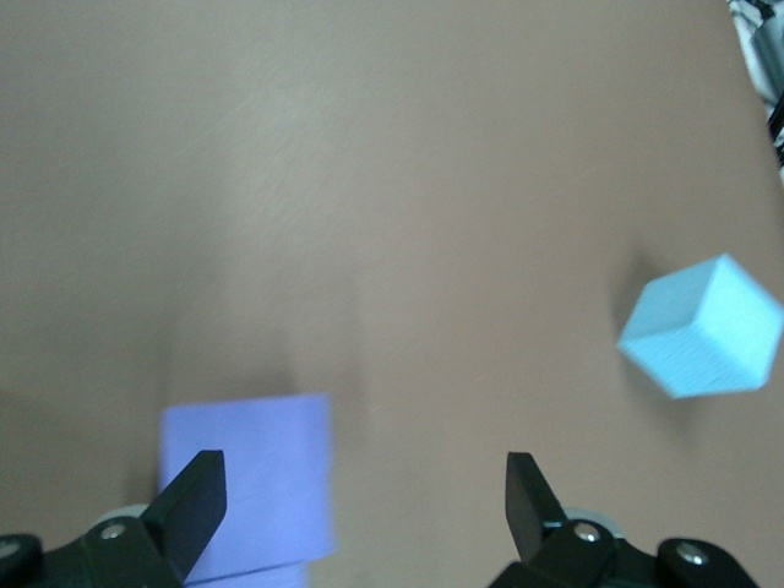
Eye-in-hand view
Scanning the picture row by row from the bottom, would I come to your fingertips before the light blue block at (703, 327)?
Yes.
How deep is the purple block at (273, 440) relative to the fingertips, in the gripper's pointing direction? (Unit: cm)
1.3 cm.
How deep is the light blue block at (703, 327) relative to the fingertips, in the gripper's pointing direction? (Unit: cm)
11.5 cm.
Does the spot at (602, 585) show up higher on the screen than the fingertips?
No.
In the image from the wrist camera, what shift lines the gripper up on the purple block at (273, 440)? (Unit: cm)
3.5 cm left, then 0.8 cm up.
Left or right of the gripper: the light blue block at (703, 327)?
Right.
